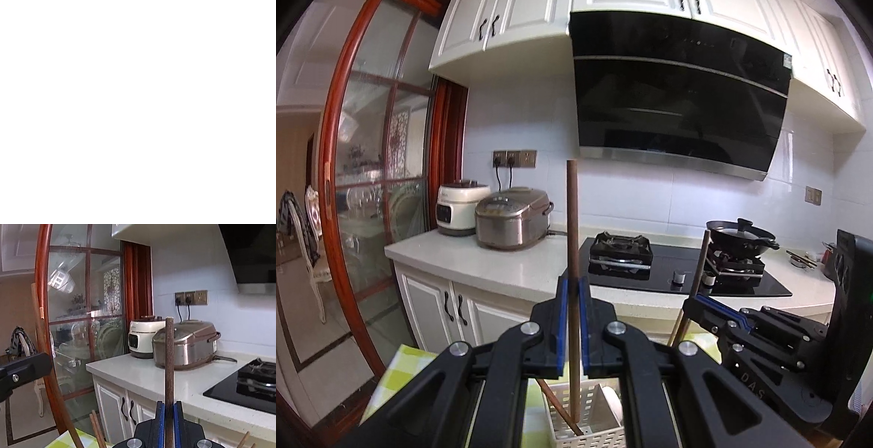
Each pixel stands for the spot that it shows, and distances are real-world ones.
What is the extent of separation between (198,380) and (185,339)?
197 millimetres

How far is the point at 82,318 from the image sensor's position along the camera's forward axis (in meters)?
1.269

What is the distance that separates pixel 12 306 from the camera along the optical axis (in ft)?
13.790

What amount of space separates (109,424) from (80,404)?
32.3 centimetres

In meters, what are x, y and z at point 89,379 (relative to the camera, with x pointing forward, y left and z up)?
(1.322, 0.360, -0.309)

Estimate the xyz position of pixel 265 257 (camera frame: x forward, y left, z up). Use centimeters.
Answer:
(62.4, -52.3, 36.5)

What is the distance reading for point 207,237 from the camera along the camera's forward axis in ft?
3.298

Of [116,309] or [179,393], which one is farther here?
[116,309]

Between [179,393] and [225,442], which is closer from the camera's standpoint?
[225,442]

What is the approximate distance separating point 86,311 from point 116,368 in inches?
20.33

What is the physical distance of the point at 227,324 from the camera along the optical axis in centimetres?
99.6

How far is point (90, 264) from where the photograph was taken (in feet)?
4.162

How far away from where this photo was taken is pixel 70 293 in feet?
3.923

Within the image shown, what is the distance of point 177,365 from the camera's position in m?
0.832

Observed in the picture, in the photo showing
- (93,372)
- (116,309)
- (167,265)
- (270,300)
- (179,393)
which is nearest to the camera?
(179,393)

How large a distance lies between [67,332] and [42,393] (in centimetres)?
132.5

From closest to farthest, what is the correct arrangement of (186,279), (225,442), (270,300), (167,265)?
(225,442) → (270,300) → (186,279) → (167,265)

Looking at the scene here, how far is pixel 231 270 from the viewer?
928mm

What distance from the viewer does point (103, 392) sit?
1.035 metres

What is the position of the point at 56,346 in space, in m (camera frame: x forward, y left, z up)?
(1.142, 0.534, -0.050)

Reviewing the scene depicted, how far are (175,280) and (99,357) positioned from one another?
2.551 ft

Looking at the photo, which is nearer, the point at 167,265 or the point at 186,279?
the point at 186,279

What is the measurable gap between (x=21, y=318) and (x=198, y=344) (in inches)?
198.77
